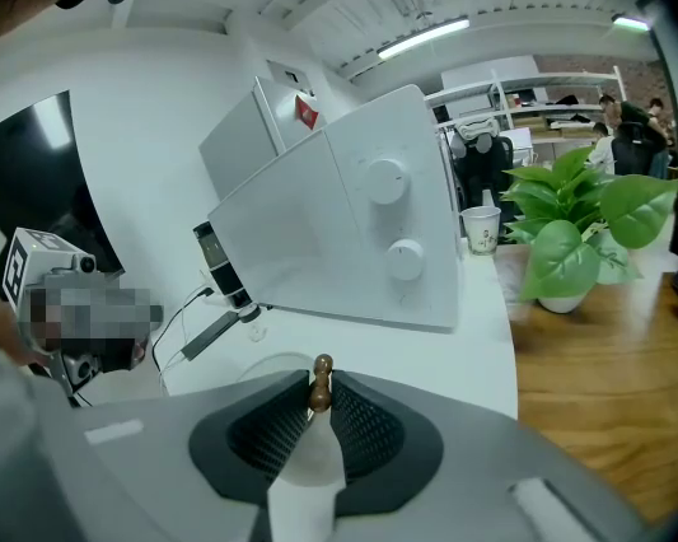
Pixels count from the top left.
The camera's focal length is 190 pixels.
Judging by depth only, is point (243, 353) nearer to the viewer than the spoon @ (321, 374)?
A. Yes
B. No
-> B
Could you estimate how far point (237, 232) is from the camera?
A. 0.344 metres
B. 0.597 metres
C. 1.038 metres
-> A
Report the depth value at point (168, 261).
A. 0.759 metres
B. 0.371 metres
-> A
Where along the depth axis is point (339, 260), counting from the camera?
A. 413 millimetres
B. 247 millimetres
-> B
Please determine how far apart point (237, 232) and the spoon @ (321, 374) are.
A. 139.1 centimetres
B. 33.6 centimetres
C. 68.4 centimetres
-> B
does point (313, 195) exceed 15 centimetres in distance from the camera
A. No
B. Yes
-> B
